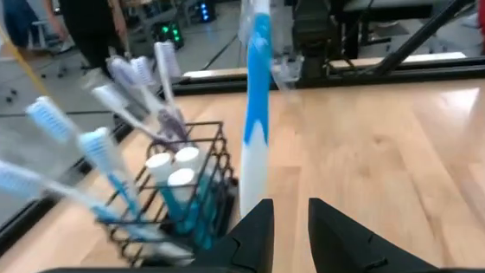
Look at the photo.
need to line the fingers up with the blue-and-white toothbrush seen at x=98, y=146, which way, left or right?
left
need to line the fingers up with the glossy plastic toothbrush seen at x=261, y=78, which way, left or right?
left
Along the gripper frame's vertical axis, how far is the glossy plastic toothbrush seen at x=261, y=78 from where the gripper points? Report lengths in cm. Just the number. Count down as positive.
-4.7
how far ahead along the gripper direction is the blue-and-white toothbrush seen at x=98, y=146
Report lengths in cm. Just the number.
5.4
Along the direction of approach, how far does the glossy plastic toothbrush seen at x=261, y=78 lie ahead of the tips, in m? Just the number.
0.029
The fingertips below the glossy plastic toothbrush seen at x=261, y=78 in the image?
yes
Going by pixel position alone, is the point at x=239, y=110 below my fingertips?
no
